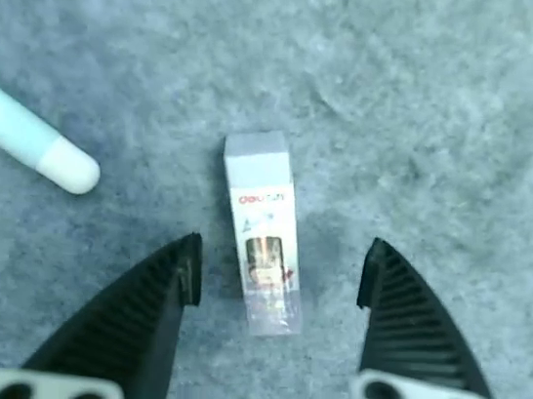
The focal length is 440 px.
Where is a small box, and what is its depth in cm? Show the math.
Location: (263, 232)
Opposite edges: (235, 238), (295, 229)
Apparent size = sqrt((295 - 235)**2 + (238 - 229)**2) = 61 px
True size ~ 1.7 cm
Depth = focal length * true size / apparent size = 440 * 1.7 / 61 = 12.3 cm
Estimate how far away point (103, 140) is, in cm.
12.8
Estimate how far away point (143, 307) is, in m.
0.10
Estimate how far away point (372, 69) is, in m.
0.12
